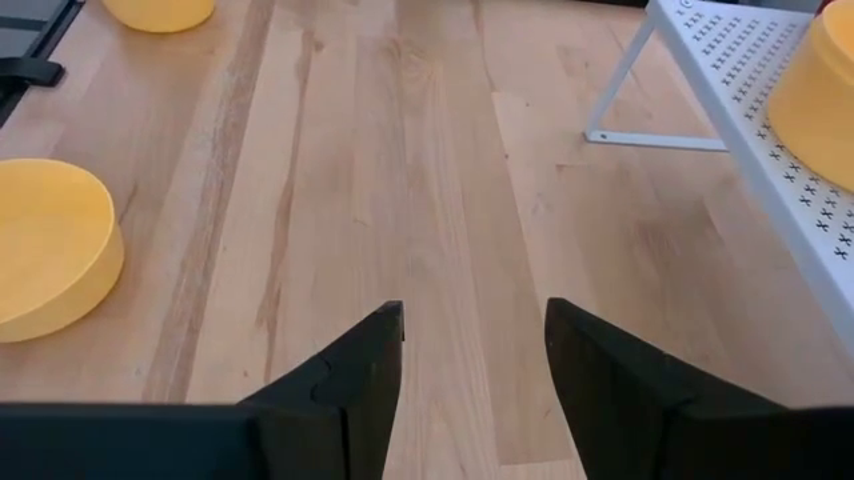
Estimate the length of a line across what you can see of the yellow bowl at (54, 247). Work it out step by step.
Real size ≈ 10.6 cm
Edge pixels: (62, 162), (62, 328)
Apparent size = 328 − 162 = 166 px
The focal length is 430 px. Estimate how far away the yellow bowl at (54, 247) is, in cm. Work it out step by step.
Depth = focal length × real size ÷ apparent size = 430 × 10.6 ÷ 166 = 27.5 cm
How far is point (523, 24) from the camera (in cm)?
53.7
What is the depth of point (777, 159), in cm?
23.7
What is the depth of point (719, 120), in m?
0.261
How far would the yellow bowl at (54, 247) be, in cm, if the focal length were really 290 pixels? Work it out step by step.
Depth = focal length × real size ÷ apparent size = 290 × 10.6 ÷ 166 = 18.5 cm
